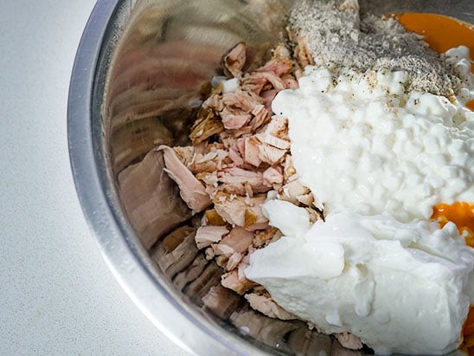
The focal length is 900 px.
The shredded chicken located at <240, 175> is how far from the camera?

0.413 m

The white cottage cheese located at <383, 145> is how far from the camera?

0.389 m

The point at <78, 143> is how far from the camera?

0.368 m

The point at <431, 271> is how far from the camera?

0.361 m

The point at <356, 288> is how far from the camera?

0.369 m

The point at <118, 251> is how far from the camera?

0.353 m

